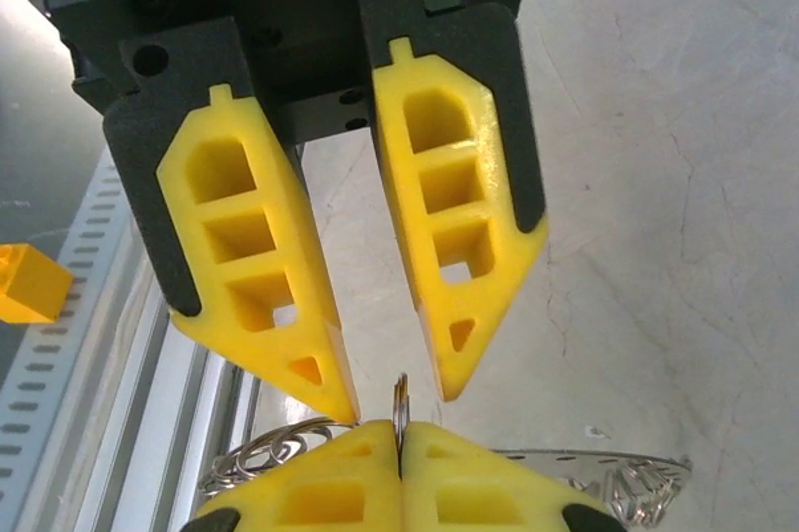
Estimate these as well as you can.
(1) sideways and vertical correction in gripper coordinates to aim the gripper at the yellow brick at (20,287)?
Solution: Left by 8.0 in and down by 2.6 in
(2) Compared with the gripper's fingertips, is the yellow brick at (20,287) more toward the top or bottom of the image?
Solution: Top
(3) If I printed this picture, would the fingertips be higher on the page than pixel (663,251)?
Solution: No
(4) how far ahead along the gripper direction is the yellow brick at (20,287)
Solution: 6.8 in
